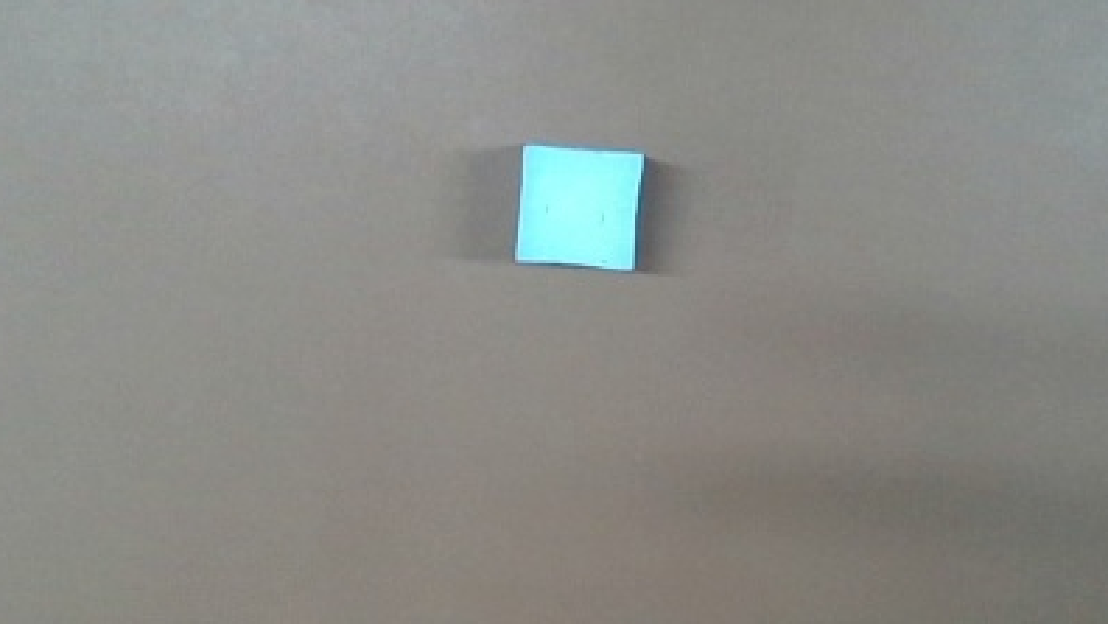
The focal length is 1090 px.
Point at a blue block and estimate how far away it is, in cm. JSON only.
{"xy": [580, 194], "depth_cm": 55.5}
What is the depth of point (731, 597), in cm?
65.5
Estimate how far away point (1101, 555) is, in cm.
64.2
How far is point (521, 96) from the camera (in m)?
0.600
